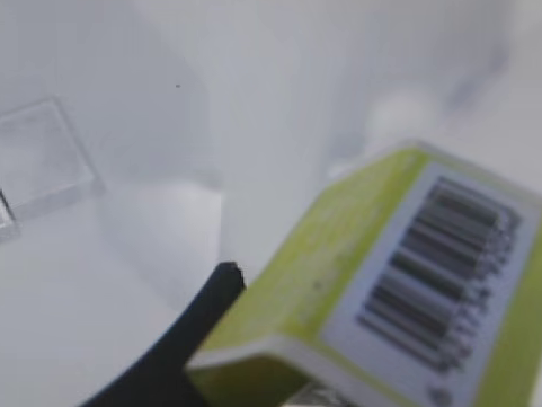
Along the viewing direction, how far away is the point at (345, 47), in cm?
15.1 cm
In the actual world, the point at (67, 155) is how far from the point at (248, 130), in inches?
2.0 in
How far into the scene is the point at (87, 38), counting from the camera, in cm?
14.5 cm
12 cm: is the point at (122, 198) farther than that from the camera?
Yes
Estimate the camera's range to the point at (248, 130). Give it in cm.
15.8 cm
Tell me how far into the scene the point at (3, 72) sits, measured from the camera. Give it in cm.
14.7 cm
